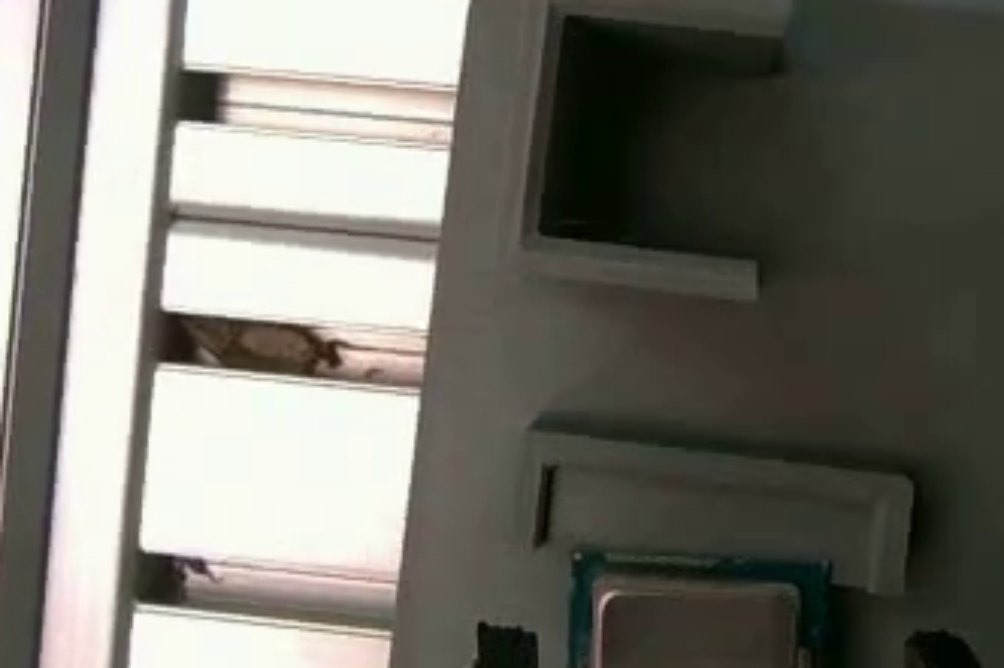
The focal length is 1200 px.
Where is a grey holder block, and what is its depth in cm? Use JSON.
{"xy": [600, 494], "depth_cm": 17.8}
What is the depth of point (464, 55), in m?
0.190
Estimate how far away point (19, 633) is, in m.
0.197
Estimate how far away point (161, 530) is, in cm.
19.7
